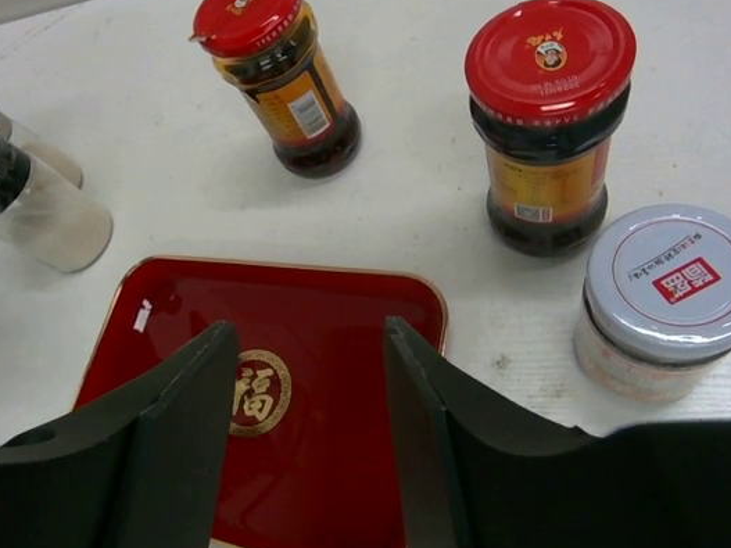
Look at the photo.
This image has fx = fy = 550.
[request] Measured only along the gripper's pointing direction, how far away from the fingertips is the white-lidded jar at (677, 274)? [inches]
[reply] About 1.8 inches.
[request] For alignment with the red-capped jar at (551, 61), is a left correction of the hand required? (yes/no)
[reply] No.
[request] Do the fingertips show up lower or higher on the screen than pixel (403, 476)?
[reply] Higher.
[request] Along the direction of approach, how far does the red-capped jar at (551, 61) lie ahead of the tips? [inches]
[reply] About 4.7 inches.
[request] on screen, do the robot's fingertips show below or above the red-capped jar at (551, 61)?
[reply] Below.
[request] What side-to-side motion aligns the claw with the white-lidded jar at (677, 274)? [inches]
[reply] Right: 5.4 inches.
